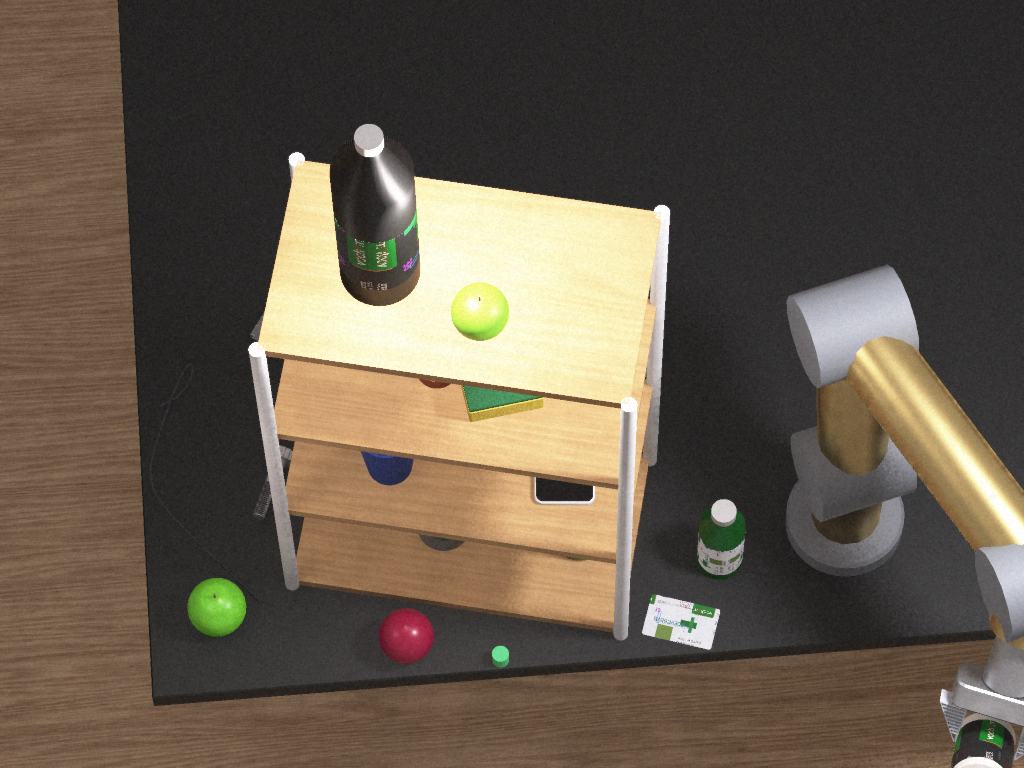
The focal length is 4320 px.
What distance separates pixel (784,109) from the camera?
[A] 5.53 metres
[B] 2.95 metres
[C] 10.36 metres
[A] 5.53 metres
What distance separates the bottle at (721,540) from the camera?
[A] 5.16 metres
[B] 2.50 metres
[A] 5.16 metres
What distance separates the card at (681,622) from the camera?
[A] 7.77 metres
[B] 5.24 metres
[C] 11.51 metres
[B] 5.24 metres
